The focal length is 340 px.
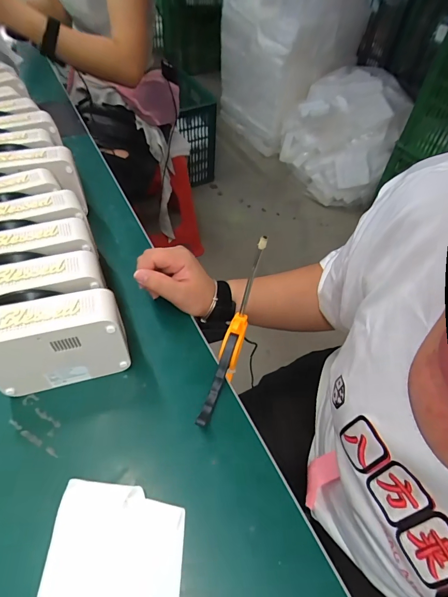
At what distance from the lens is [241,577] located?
282 millimetres

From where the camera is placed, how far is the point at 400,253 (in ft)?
0.878

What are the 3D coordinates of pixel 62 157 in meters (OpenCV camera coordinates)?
(-0.219, -0.191, 0.467)

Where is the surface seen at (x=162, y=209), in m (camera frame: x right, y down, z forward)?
(-0.214, -0.309, 1.198)

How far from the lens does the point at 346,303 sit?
36.6 centimetres

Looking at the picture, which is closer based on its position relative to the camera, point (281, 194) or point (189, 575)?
point (189, 575)

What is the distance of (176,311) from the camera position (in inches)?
17.03

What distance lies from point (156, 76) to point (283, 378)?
85.7cm

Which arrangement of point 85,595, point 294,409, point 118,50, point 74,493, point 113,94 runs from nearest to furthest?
point 85,595 < point 74,493 < point 294,409 < point 118,50 < point 113,94

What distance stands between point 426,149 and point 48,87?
127.0 cm

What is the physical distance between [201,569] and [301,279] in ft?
1.113

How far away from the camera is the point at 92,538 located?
0.284 meters

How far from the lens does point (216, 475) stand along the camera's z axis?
0.323m

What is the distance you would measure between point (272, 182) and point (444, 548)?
1707 mm

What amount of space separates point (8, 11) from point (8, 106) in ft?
0.873

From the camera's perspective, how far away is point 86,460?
32.9 centimetres

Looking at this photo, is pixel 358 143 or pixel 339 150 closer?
pixel 358 143

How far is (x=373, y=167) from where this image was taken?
1.436 meters

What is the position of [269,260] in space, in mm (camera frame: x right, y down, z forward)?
(211, -172, 1581)

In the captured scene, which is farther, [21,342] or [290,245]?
[290,245]

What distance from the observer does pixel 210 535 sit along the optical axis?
297mm

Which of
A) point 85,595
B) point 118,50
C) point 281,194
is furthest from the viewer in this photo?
point 281,194

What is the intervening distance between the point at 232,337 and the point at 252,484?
0.145 metres
